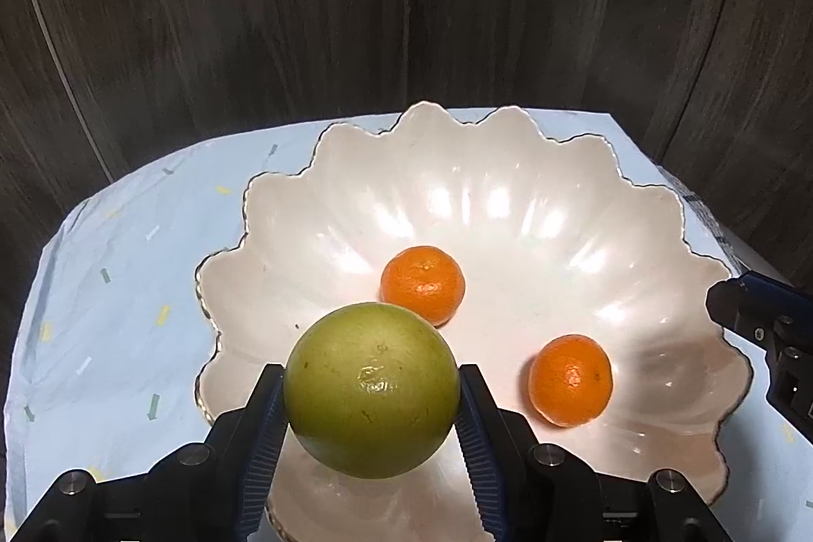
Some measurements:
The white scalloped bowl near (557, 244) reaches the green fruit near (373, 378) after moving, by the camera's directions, 125 mm to the left, 39 mm down and 177 mm back.
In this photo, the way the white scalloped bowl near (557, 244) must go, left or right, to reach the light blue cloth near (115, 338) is left.
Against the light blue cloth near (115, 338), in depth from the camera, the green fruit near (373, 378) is closer.
